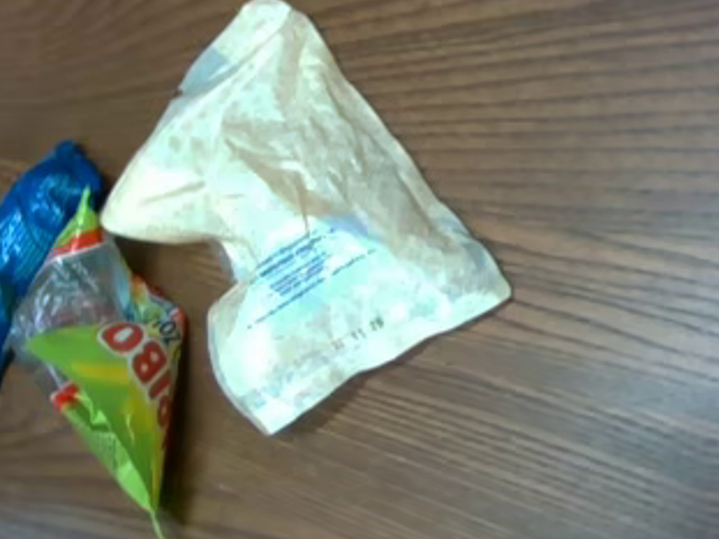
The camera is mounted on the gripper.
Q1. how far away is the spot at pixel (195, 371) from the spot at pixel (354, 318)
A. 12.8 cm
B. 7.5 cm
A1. A.

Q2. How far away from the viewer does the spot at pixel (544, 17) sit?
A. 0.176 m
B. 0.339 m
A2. B.

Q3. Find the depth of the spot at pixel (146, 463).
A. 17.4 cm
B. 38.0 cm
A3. B.

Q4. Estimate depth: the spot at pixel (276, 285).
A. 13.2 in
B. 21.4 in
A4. A.

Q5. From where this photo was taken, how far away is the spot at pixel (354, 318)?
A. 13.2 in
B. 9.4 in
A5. A.

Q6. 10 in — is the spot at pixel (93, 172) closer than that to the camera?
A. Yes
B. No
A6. B.

